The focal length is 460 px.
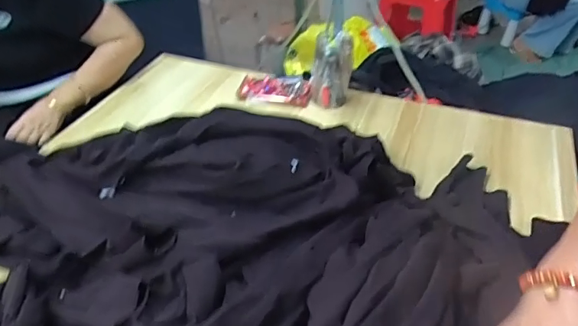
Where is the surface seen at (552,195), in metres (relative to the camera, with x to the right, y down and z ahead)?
(0.485, 0.060, 0.855)

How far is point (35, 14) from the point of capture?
94.1 centimetres

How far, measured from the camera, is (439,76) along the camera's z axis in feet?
4.070

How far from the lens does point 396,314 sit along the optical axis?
41.9 centimetres

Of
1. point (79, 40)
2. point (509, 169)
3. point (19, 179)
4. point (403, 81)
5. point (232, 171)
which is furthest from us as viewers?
point (403, 81)

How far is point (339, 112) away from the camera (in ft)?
3.314

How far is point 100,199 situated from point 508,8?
7.221 ft

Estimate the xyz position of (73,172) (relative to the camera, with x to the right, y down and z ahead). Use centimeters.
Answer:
(-32.0, 1.4, 69.0)

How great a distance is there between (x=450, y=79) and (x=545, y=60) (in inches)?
47.96

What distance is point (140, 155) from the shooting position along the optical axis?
66.5 centimetres

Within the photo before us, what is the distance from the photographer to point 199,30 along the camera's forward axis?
8.364ft

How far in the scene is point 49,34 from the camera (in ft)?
3.196

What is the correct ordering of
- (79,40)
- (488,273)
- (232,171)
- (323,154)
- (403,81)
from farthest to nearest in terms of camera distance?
(403,81), (79,40), (323,154), (232,171), (488,273)

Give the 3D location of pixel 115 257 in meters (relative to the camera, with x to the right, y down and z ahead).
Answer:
(-0.221, 0.120, 0.591)

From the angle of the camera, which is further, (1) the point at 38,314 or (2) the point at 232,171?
(2) the point at 232,171

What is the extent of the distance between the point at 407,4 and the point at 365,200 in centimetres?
166.8

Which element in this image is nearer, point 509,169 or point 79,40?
point 509,169

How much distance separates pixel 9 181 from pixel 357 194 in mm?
574

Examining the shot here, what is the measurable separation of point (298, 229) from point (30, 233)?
43.0 centimetres

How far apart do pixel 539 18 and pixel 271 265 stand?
2231mm

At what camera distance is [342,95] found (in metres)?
1.021

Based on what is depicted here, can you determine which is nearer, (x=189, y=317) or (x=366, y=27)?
(x=189, y=317)

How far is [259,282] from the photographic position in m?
0.553
